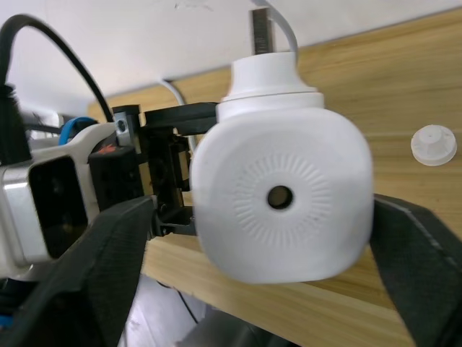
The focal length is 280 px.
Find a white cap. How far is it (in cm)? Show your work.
Position in the image: (433, 144)
Edges: (434, 124), (434, 165)
Apparent size = 165 − 124 = 41 px
Physical size ≈ 3.2 cm
Depth = focal length × physical size ÷ apparent size = 280 × 3.2 ÷ 41 = 21.9 cm
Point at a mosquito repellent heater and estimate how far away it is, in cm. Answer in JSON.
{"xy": [282, 199], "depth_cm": 8.7}
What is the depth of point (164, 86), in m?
0.46
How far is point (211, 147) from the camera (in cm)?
8.3
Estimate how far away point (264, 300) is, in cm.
28.4
